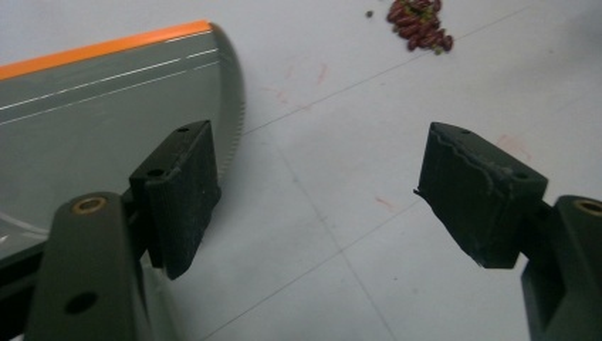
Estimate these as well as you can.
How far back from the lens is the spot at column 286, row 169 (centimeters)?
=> About 19.3 centimeters.
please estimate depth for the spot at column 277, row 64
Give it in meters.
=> About 0.221 meters.
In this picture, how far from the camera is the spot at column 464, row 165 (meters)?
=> About 0.086 meters.
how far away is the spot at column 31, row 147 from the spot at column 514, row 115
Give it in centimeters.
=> About 32.2 centimeters.
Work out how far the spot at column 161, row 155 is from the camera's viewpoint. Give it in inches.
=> About 3.3 inches.
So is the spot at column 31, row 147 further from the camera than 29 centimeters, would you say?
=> No.
